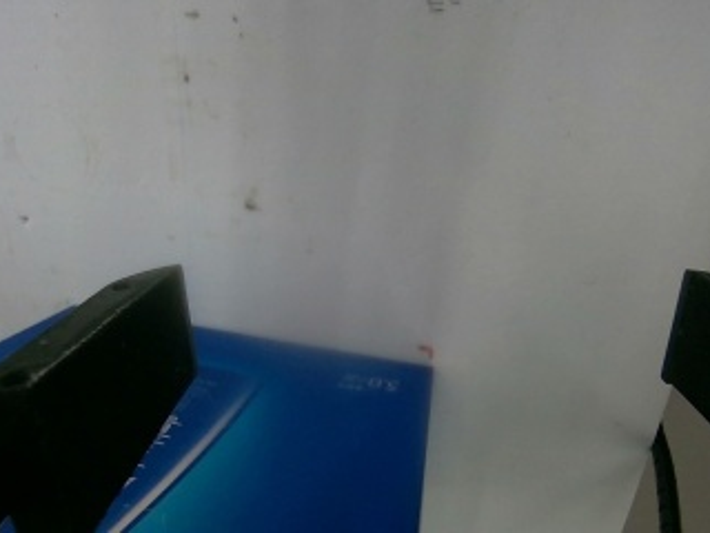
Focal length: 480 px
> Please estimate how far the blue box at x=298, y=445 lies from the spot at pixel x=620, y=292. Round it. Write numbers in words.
Nineteen centimetres
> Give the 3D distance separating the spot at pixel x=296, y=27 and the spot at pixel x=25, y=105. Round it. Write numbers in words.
Seventeen centimetres
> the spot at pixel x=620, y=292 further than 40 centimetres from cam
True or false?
False
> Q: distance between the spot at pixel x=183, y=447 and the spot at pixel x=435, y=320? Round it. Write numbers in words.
Fifteen centimetres
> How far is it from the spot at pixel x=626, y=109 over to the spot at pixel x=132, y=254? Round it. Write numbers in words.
Twenty-nine centimetres
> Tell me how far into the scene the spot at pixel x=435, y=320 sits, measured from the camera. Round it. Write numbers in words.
Twenty-nine centimetres
